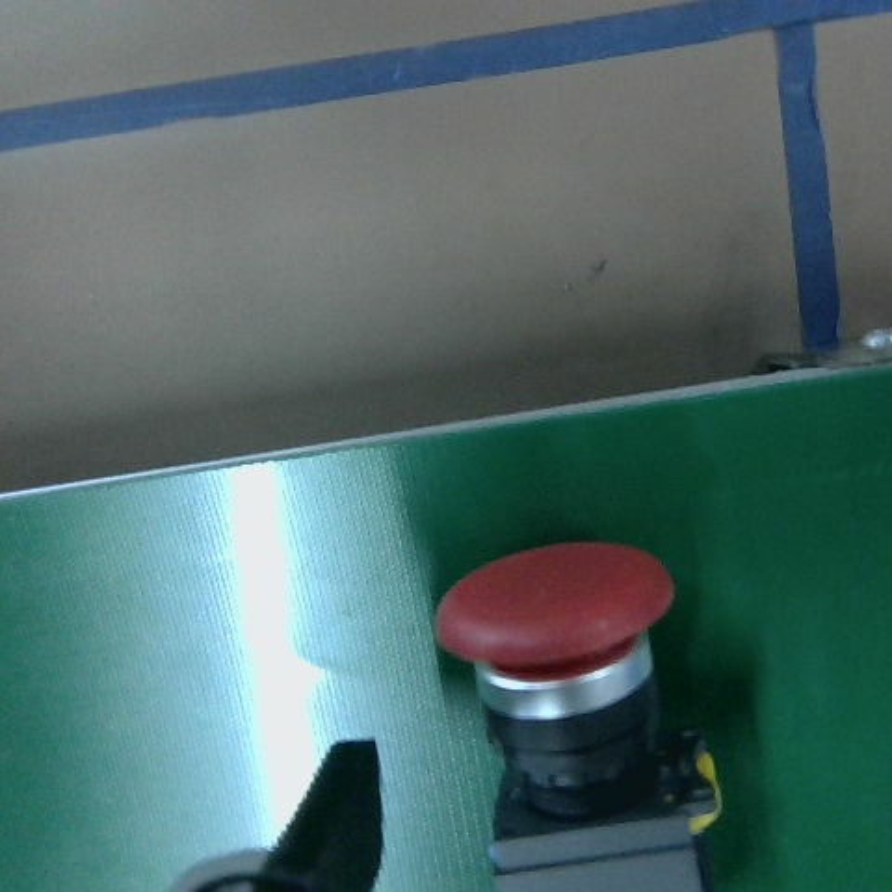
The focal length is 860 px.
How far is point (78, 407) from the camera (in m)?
0.235
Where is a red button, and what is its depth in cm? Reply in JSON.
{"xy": [554, 612], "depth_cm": 14.0}
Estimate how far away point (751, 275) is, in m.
0.223
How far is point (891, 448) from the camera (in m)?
0.157
